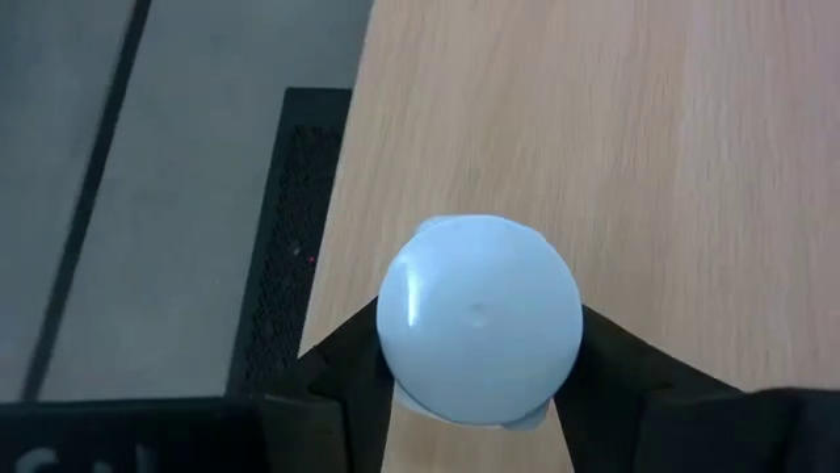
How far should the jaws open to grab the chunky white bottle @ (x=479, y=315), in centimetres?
Around 3.9 centimetres, I'd say.
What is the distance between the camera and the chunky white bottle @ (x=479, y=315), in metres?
Its depth is about 0.076 metres.
